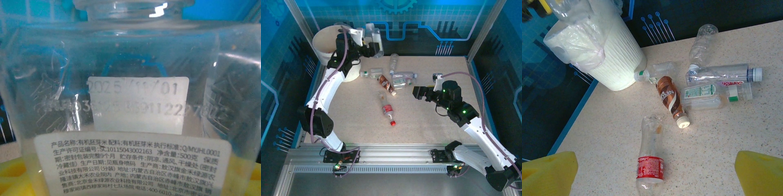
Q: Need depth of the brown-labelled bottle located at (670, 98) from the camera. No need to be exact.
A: 0.44 m
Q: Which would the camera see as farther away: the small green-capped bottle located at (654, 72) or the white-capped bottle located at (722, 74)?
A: the small green-capped bottle
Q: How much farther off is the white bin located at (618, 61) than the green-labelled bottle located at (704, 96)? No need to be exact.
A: 0.18 m
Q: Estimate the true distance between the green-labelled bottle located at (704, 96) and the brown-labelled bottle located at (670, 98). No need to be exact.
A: 0.09 m
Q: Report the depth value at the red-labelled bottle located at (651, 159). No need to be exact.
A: 0.36 m
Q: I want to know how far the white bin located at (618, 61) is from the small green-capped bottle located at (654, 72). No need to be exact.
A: 0.14 m
